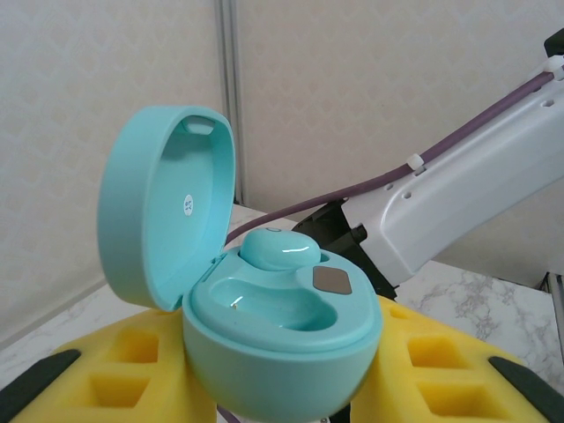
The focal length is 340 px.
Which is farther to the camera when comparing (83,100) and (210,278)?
(83,100)

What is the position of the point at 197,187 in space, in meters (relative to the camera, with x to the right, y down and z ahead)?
(-0.023, -0.006, 0.095)

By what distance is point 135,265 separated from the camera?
2.49 inches

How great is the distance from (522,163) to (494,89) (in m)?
0.470

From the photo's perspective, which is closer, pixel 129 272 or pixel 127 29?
pixel 129 272

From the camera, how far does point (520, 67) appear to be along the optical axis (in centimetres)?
55.0

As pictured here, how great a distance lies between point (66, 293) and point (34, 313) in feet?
0.182

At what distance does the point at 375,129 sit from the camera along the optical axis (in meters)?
0.712

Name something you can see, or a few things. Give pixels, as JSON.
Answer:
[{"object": "open charging case", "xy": [282, 327]}]

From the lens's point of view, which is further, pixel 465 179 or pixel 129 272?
pixel 465 179

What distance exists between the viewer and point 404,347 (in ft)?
0.228

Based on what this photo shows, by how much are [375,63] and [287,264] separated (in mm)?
671

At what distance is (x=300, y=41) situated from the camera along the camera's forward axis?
0.715m

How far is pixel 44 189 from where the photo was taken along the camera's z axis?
1.730ft

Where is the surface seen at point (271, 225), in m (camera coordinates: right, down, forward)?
(-0.020, 0.034, 0.814)

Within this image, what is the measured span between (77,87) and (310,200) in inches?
18.21

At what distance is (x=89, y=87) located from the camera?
549 millimetres

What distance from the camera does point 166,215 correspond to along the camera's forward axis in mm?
81
